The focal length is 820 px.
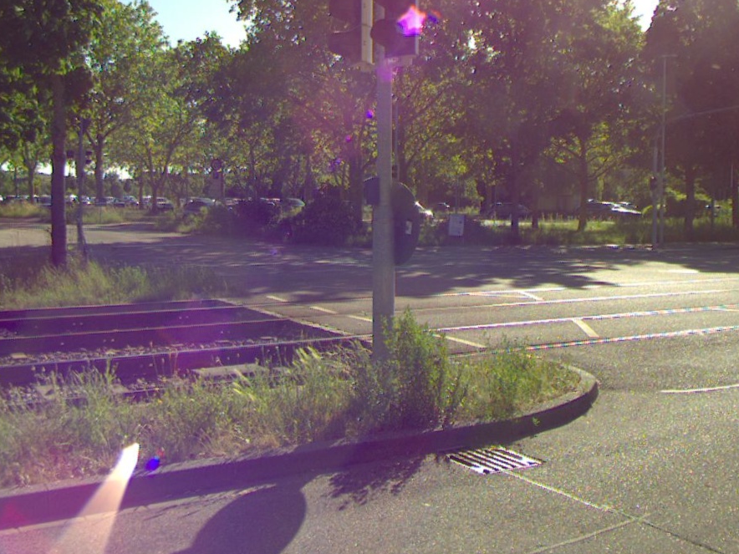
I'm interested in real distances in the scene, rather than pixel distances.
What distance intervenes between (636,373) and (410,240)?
9.11 ft

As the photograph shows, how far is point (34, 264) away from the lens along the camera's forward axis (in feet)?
42.0

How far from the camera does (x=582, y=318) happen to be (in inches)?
434

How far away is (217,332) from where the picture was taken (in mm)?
10307

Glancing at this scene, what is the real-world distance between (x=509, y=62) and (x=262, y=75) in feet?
36.5

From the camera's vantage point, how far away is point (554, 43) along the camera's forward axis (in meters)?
35.7

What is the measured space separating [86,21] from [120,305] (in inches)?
167

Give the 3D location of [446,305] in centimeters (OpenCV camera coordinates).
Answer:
(108, 38, 1204)

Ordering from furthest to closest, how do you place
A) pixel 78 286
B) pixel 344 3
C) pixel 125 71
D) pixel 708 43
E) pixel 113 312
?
pixel 125 71
pixel 708 43
pixel 78 286
pixel 113 312
pixel 344 3

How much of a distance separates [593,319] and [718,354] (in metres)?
2.36

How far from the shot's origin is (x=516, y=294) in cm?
1360

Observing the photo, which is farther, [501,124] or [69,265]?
[501,124]

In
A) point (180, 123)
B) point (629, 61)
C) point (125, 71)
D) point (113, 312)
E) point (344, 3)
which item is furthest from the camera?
point (180, 123)

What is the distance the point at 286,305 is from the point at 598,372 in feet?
17.0

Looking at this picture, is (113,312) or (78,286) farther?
(78,286)

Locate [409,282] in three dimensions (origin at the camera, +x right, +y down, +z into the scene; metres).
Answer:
(0.69, 0.07, 15.21)

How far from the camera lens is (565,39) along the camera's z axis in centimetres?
3557

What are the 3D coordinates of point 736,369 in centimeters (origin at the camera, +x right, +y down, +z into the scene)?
(331, 79, 788)

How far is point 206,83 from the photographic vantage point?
34181 mm

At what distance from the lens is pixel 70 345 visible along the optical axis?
9.21 meters

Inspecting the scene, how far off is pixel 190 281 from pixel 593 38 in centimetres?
2698

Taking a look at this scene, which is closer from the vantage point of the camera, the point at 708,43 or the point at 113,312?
the point at 113,312

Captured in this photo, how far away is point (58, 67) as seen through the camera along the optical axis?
12.7 m
